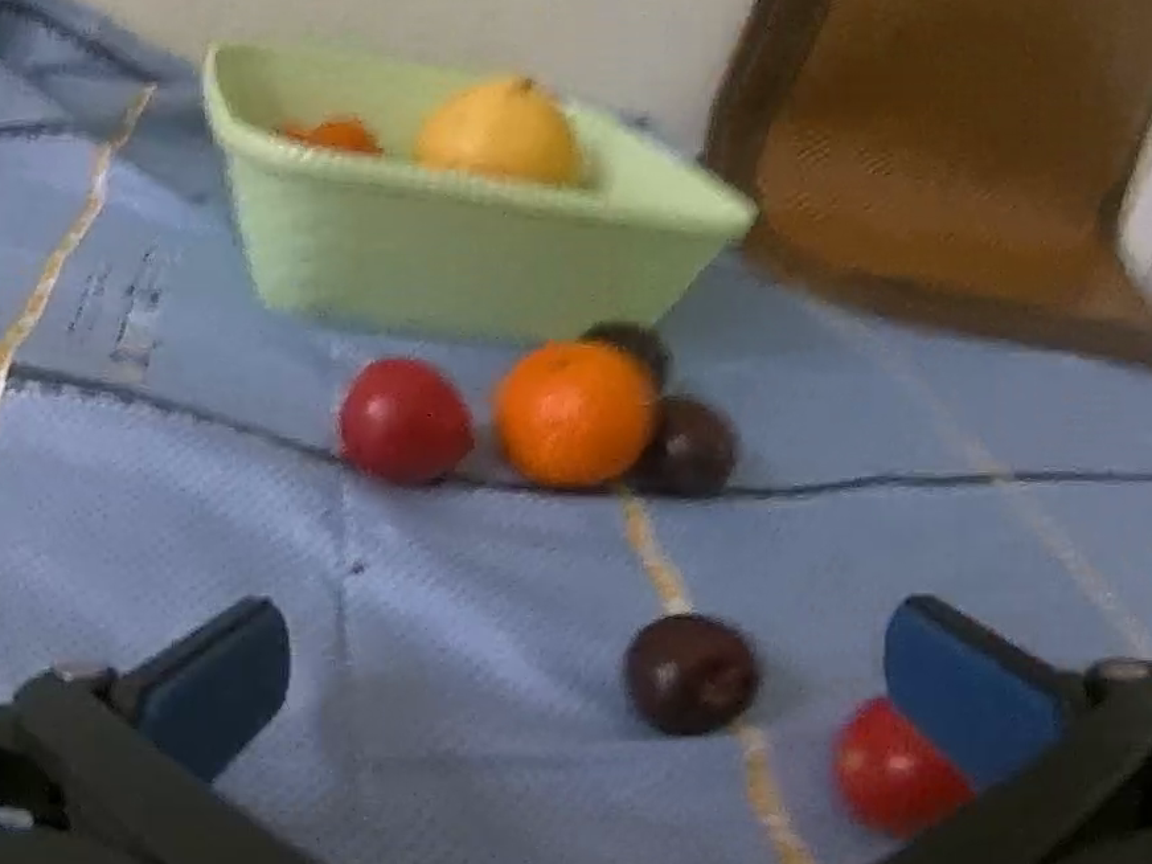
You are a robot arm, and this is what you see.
Say whether the pale green basket seen at column 388, row 244 appears up or down from the orange seen at column 572, row 405 in the image.
A) down
B) up
=> B)
Is the red fruit seen at column 402, row 417 over 16 mm across?
A) No
B) Yes
=> B)
Is the 70 mm opening of the gripper too small for the orange seen at column 572, row 405?
A) No
B) Yes
=> A)
Is the blue cloth seen at column 1101, row 488 a place that the orange seen at column 572, row 405 reaches by moving closer to the camera or farther from the camera?
A) closer
B) farther
=> B)
If the robot picked up the pale green basket seen at column 388, row 244, would it need to carry it left or right to reach the blue cloth seen at column 1101, row 488?
A) right
B) left
=> A)
